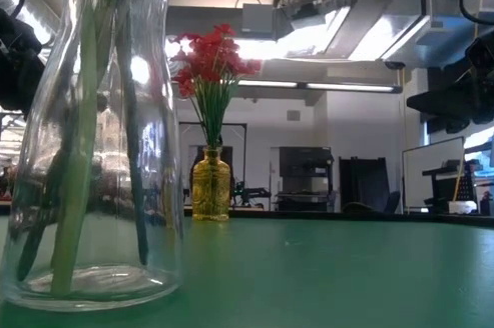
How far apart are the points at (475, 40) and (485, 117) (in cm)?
10.2
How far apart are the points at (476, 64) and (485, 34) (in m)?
0.05
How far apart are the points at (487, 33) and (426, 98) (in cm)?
10.4
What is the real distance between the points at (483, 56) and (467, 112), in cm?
8.8
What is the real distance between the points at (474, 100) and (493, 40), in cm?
8.4
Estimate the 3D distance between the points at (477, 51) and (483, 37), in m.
0.03
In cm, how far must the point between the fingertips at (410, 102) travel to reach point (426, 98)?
1.9
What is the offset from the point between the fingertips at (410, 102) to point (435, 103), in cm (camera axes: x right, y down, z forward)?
2.3, 0.5, -1.9
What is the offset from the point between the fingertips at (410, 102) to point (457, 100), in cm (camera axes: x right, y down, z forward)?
4.6, 0.3, -2.6
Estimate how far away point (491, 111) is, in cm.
41.9
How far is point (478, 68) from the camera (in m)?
0.45
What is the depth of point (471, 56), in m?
0.45
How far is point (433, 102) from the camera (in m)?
0.43
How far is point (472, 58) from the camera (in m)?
0.45
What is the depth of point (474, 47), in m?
0.44
